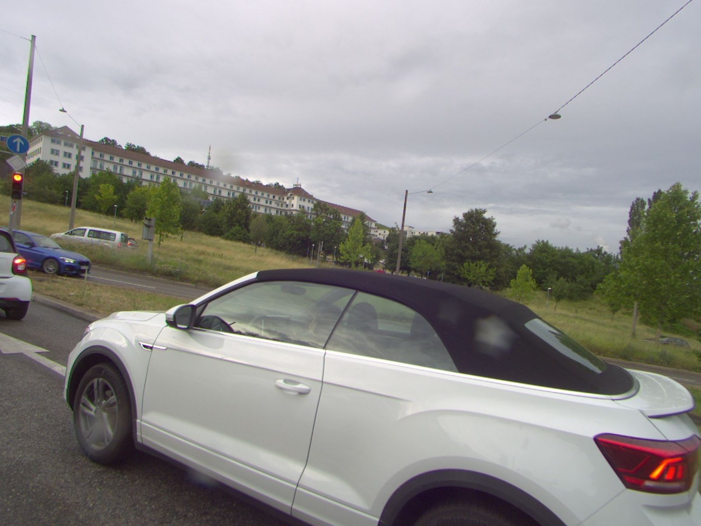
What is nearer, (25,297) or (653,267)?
(25,297)

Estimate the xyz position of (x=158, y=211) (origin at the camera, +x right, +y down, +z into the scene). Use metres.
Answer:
(-19.58, -4.99, 44.44)

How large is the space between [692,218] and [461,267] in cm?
4462

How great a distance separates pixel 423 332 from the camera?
2.92m

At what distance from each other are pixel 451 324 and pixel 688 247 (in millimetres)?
31809

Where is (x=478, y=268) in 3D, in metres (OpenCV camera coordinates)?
(20.58, 0.79, 69.15)

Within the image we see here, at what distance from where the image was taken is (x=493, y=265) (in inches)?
2935

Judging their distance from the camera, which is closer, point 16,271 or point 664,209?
point 16,271

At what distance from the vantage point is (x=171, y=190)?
153ft

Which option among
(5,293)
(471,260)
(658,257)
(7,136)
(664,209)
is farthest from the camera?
(471,260)

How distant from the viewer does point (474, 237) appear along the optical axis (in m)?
75.8

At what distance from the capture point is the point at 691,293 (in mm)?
27146

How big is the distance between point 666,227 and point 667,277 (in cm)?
326

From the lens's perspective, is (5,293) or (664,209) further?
(664,209)

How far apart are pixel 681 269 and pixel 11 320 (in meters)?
32.2

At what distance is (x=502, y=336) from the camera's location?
1966 mm

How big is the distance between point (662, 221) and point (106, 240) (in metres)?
36.5

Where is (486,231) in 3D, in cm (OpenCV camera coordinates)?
(2420, -532, 7674)

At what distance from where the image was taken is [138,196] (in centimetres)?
7806

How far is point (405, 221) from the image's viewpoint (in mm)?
44498

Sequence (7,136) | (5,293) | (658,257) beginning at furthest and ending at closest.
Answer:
(658,257)
(7,136)
(5,293)

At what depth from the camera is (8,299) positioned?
6.91 m

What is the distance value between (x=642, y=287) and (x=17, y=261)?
30632 millimetres
